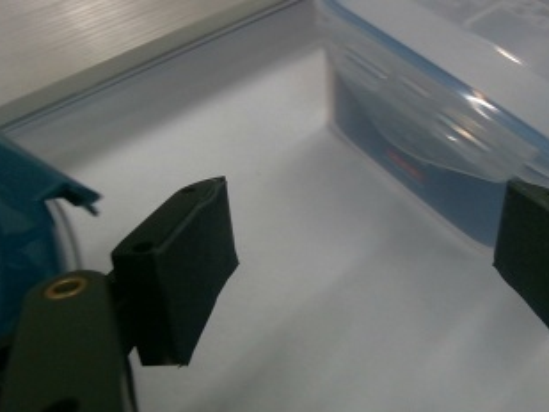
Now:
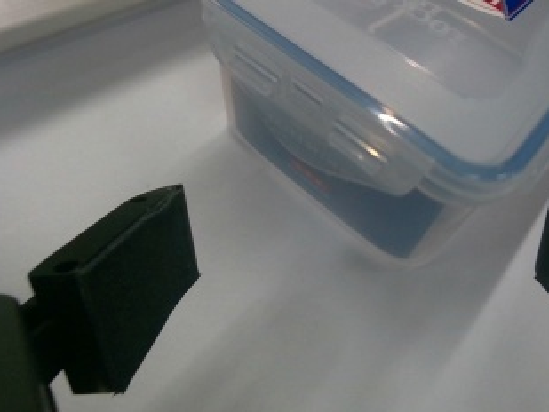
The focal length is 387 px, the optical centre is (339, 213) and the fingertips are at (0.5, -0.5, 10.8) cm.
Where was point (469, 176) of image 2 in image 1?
out of view
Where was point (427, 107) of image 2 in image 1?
[530, 99]
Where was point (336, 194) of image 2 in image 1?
[430, 183]
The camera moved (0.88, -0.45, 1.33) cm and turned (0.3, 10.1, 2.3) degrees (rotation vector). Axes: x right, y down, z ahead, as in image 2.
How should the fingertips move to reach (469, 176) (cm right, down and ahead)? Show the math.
In image 1: out of view, so can't triangulate
Depth by eye ≈ 10.6 cm
Right of the camera = (x - centre x) · depth / focal length = (469 - 339) · 10.6 / 387 = 3.6 cm
Down from the camera = (y - centre y) · depth / focal length = (176 - 213) · 10.6 / 387 = -1.0 cm
From the fingertips = (right, down, depth) - fingertips = (3.6, -1.0, 10.6) - (0.5, -0.5, 10.8) = (3.1, -0.5, -0.2) cm
Between the fingers? maybe
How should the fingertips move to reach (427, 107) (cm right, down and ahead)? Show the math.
In image 1: (530, 99)
Lens distortion: small, but the shift is too small to rely on once the turn is undone
Depth by eye ≈ 11.6 cm
Right of the camera = (x - centre x) · depth / focal length = (427 - 339) · 11.6 / 387 = 2.6 cm
Down from the camera = (y - centre y) · depth / focal length = (107 - 213) · 11.6 / 387 = -3.2 cm
From the fingertips = (right, down, depth) - fingertips = (2.6, -3.2, 11.6) - (0.5, -0.5, 10.8) = (2.1, -2.7, 0.8) cm
Between the fingers? no
